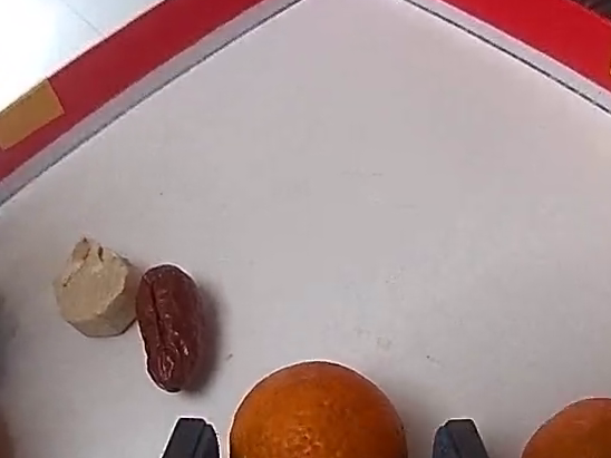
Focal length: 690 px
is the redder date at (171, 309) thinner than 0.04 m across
Yes
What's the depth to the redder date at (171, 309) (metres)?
0.154 m
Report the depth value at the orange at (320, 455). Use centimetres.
11.2 cm
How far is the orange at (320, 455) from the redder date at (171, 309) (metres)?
0.058 m
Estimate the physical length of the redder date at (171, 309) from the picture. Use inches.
1.2 in
